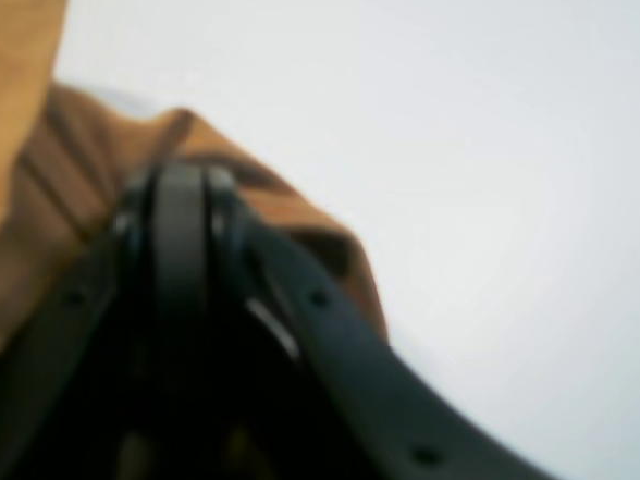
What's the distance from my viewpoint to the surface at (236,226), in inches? ~3.8 inches
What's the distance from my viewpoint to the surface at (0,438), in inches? ~2.1 inches
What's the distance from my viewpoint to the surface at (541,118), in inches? ~8.6 inches
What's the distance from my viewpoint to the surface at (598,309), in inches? ~7.0 inches
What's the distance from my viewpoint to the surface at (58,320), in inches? ~2.9 inches
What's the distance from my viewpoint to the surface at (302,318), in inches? ~3.1 inches
